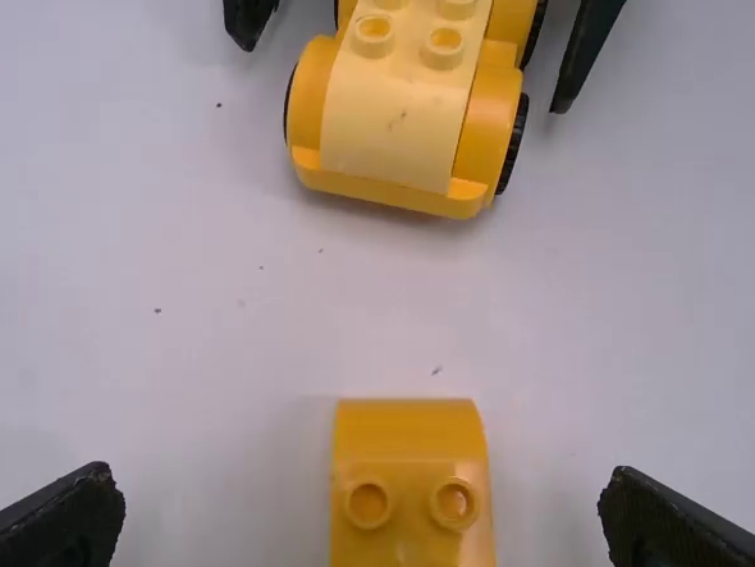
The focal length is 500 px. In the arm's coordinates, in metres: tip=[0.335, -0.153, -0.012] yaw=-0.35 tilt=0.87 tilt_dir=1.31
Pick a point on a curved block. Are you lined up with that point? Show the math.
Curved block: pixel (408, 442)
Spot straight below the gripper: (359, 493)
Gap right in the image ~ 0.010 m
Gap up in the image ~ 0.010 m
Image right, in the arm's axes = (cos(yaw), sin(yaw)) = (cos(-0.35), sin(-0.35)) = (0.939, -0.343)
Image up, in the arm's axes = (-sin(yaw), cos(yaw)) = (0.343, 0.939)
Move = gap right * image right + gap up * image up = 0.010 * (0.939, -0.343) + 0.010 * (0.343, 0.939) = (0.013, 0.006) m
Goal = tip + move = (0.335, -0.153) + (0.013, 0.006) = (0.348, -0.147) m
Length of the move = sqrt(0.013**2 + 0.006**2) = 0.014 m
Lined up (within 0.02 m)? 0.014 < 0.02, so yes
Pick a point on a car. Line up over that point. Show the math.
Car: pixel (403, 117)
Spot straight below the gripper: (359, 493)
Gap right in the image ~ 0.013 m
Gap up in the image ~ 0.081 m
Image right, in the arm's axes = (cos(yaw), sin(yaw)) = (cos(-0.35), sin(-0.35)) = (0.939, -0.343)
Image up, in the arm's axes = (-sin(yaw), cos(yaw)) = (0.343, 0.939)
Move = gap right * image right + gap up * image up = 0.013 * (0.939, -0.343) + 0.081 * (0.343, 0.939) = (0.040, 0.072) m
Goal = tip + move = (0.335, -0.153) + (0.040, 0.072) = (0.375, -0.081) m
Length of the move = sqrt(0.040**2 + 0.072**2) = 0.082 m
Lined up already (within 0.02 m)? 0.082 >= 0.02, so no
